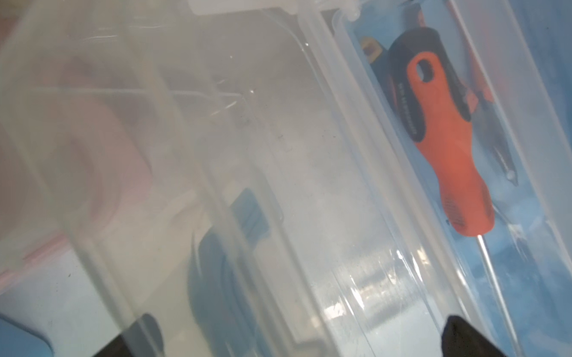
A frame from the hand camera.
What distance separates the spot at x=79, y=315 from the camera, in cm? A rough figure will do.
25
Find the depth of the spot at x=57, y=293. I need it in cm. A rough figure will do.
25
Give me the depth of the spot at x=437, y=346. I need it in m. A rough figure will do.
0.24
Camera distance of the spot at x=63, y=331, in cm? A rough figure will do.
25
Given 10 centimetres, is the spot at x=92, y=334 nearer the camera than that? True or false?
False
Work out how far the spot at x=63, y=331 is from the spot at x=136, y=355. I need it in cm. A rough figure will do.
23
